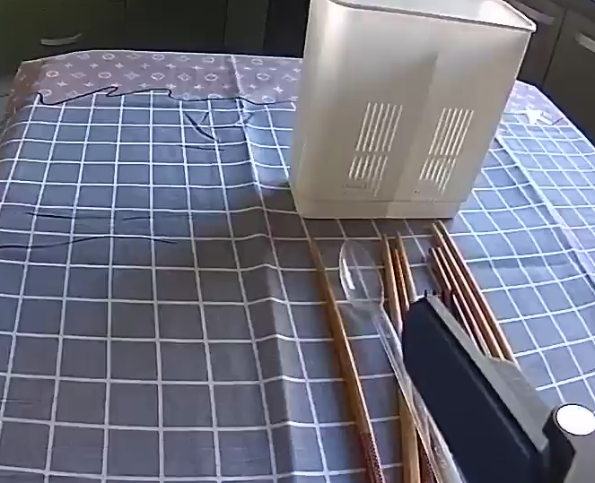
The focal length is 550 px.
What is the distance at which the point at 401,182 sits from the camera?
14.99 inches

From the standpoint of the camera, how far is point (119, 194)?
1.232ft

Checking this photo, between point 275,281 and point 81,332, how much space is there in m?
0.12

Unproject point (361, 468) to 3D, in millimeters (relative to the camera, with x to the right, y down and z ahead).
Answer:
(36, 113, 260)

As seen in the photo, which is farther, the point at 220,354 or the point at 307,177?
the point at 307,177

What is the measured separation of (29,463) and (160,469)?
61 millimetres

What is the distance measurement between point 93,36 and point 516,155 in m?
1.66

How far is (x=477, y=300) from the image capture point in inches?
14.08

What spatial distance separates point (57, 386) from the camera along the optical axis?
258 mm

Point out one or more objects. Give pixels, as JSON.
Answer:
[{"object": "clear plastic spoon", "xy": [365, 281]}]

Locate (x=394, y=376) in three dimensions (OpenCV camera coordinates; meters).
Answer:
(0.057, 0.077, 0.305)

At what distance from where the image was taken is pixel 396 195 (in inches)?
15.31

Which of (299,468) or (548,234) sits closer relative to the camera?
(299,468)

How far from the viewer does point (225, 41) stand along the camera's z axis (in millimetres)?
2043

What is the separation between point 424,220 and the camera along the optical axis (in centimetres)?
41.3

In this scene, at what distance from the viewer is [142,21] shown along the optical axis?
1.80 m

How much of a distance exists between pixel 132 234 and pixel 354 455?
198 millimetres

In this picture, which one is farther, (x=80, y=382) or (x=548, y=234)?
(x=548, y=234)
